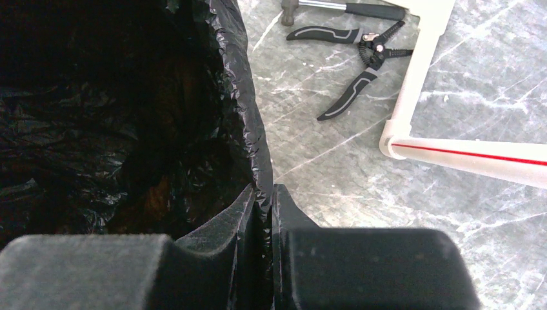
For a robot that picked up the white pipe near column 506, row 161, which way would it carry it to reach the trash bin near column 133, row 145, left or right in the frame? Left
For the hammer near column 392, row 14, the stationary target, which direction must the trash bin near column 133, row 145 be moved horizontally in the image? Right
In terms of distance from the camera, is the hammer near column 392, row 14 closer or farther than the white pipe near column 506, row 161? Farther
